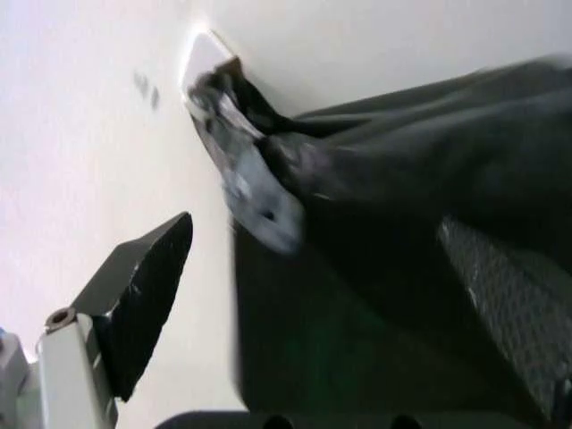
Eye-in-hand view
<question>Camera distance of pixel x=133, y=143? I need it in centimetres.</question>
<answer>It's 31.2 centimetres away.</answer>
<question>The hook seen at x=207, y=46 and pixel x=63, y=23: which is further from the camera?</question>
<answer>Pixel x=63, y=23, it's more distant.</answer>
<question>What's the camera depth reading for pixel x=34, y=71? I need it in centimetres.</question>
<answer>I'd say 33.2 centimetres.</answer>
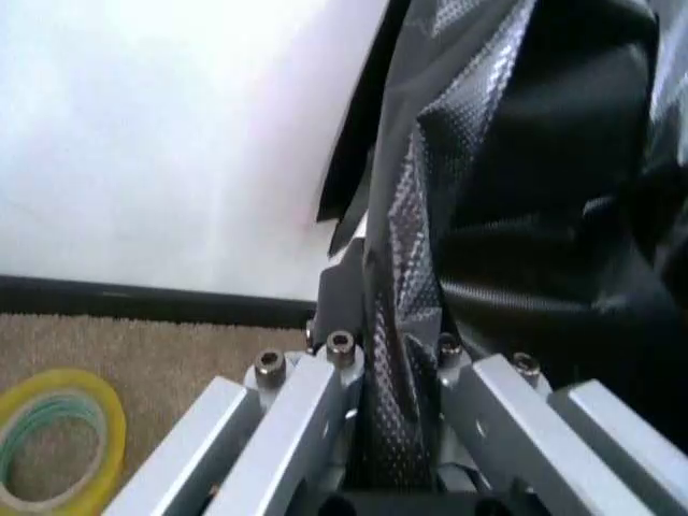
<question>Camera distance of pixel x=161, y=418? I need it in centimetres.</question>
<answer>It's 43.1 centimetres away.</answer>
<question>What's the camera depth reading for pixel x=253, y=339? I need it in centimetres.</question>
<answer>I'd say 53.7 centimetres.</answer>
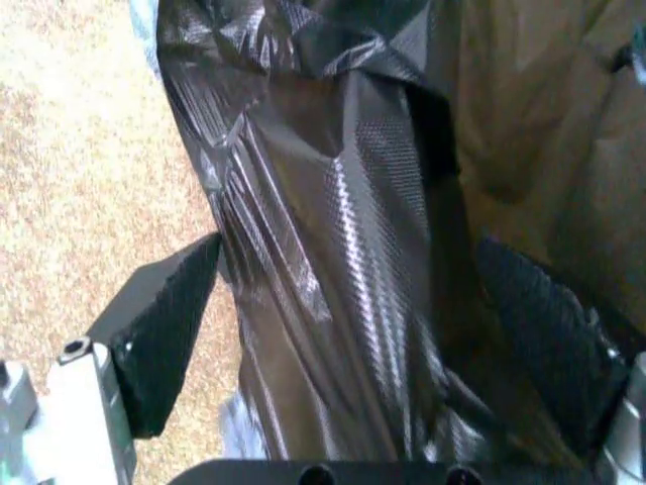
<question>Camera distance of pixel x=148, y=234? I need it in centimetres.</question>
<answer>It's 31.7 centimetres away.</answer>
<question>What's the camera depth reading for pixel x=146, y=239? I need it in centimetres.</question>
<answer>I'd say 31.5 centimetres.</answer>
